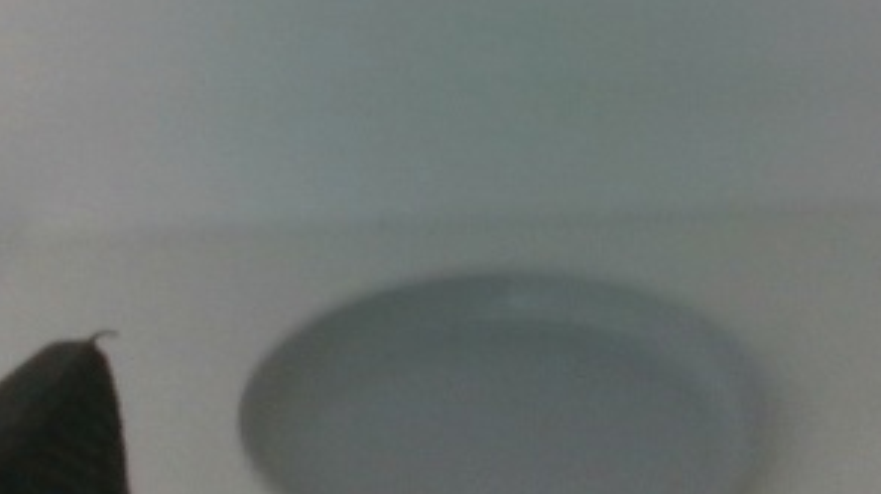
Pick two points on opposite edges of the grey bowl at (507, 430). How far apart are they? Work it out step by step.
True span ≈ 18.7 cm
Edges: (239, 427), (772, 427)
Span in the image = 772 - 239 = 533 px
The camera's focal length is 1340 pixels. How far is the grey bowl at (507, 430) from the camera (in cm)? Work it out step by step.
Depth = focal length × true span / span in the image = 1340 × 18.7 / 533 = 47.0 cm
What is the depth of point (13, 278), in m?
0.613
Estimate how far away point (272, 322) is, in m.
0.565
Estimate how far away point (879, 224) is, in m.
0.641
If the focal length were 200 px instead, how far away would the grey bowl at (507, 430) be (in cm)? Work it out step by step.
Depth = focal length × true span / span in the image = 200 × 18.7 / 533 = 7.0 cm
